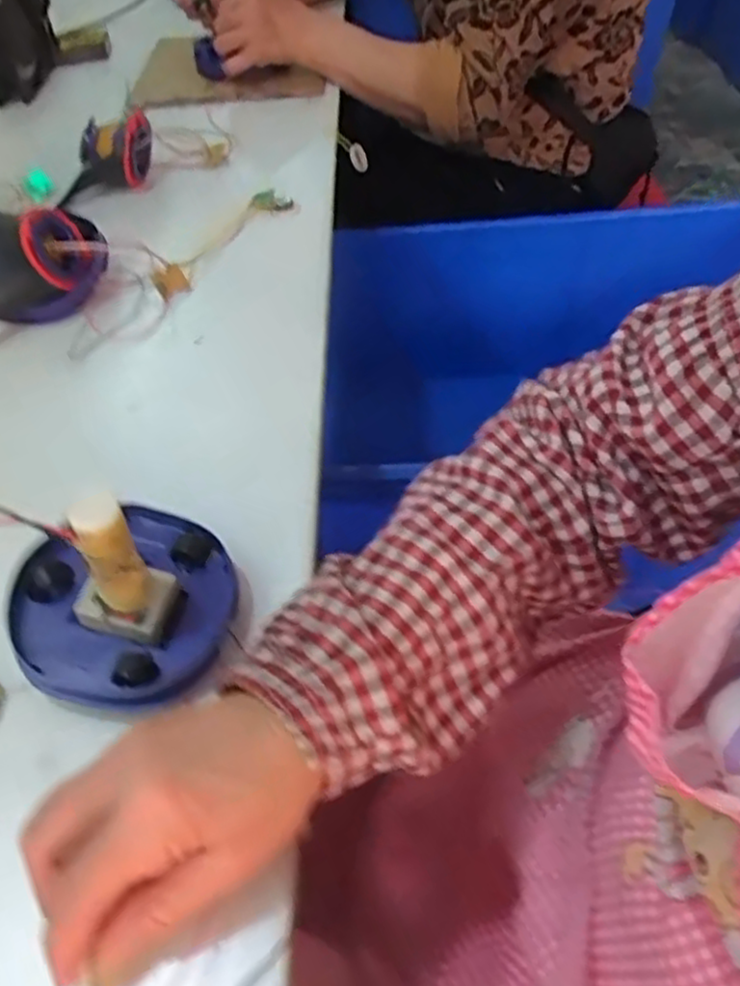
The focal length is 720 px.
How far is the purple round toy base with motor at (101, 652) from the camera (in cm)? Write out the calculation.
Endpoints: (7, 606), (239, 606)
Real span ~ 10.9 cm
Apparent span = 239 - 7 = 232 px
Distance = focal length * real span / apparent span = 720 * 10.9 / 232 = 33.8 cm
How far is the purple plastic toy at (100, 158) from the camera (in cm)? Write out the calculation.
Endpoints: (141, 110), (59, 207)
Real span ~ 12.0 cm
Apparent span = sqrt((141 - 59)**2 + (207 - 110)**2) = 127 px
Distance = focal length * real span / apparent span = 720 * 12.0 / 127 = 68.0 cm
